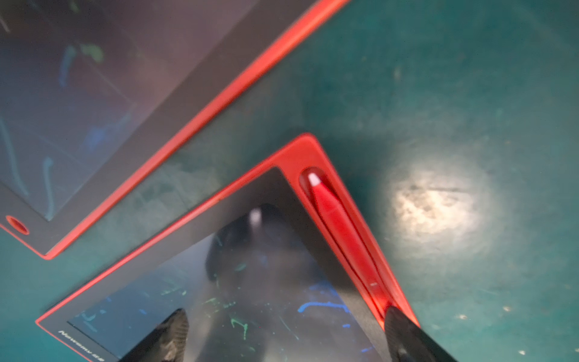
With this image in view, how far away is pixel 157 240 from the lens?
0.310ft

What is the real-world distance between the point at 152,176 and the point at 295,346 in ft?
0.365

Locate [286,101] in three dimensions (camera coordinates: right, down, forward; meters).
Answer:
(0.000, -0.028, 0.063)

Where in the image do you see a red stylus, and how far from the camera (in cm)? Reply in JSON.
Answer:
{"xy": [342, 231], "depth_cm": 7.9}

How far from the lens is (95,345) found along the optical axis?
151 mm

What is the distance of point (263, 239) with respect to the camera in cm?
8.6

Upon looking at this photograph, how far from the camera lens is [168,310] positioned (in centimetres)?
11.7

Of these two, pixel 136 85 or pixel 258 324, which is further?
pixel 258 324

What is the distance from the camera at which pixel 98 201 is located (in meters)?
0.088

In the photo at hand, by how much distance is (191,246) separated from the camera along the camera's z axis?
93mm

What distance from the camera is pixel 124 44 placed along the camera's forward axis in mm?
60

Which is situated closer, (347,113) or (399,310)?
(347,113)

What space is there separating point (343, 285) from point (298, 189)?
0.157ft

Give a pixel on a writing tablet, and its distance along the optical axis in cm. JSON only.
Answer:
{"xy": [175, 282], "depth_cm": 10.6}

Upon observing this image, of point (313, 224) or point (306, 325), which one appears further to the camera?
point (306, 325)

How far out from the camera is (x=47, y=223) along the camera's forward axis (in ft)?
0.324

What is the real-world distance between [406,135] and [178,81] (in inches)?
2.86

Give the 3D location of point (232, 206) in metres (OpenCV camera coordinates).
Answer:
(-0.022, 0.004, 0.081)

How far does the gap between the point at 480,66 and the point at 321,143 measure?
4.4 cm
